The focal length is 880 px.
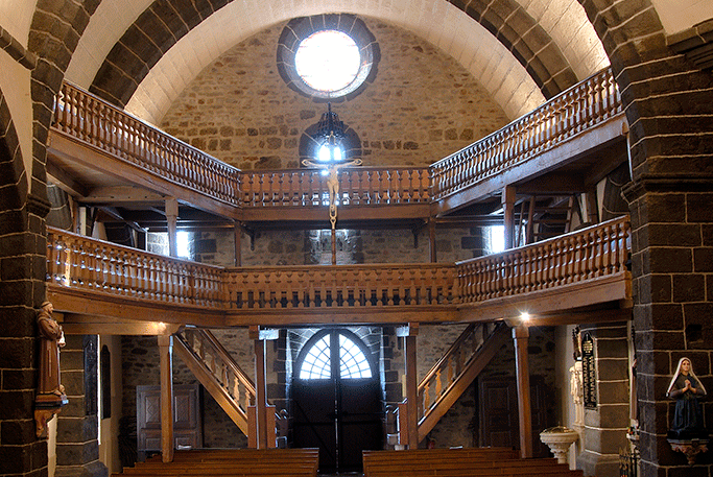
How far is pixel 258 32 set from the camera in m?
19.9

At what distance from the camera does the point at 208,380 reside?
16.3 meters

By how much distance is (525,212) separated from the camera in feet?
57.9

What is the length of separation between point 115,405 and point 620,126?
1140cm

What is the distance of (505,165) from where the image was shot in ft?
49.7

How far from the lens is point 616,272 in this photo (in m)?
11.1

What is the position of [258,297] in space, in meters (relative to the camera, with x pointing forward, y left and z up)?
(15.48, 1.74, -1.05)

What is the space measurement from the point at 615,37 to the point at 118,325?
26.3 feet

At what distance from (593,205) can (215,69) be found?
9133 mm

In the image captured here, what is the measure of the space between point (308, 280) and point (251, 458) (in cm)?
363

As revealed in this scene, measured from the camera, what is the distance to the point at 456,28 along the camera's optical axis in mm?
18546

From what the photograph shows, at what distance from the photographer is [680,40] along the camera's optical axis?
10.3m

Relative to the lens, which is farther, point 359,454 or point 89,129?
point 359,454

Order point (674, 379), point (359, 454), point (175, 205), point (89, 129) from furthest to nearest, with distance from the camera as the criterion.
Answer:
point (359, 454), point (175, 205), point (89, 129), point (674, 379)

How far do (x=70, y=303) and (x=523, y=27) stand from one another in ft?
30.8

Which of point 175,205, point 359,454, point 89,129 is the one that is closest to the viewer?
point 89,129

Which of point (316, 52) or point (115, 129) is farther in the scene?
point (316, 52)

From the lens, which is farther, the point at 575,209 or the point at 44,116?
the point at 575,209

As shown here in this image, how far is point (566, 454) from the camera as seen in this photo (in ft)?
50.3

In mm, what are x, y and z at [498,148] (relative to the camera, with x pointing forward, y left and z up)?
(15507, -2474, 1569)

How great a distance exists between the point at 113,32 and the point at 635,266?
9259 mm

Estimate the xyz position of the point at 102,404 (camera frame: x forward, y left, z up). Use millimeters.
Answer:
(16842, 4923, -3221)

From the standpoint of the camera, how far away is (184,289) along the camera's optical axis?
46.9 ft
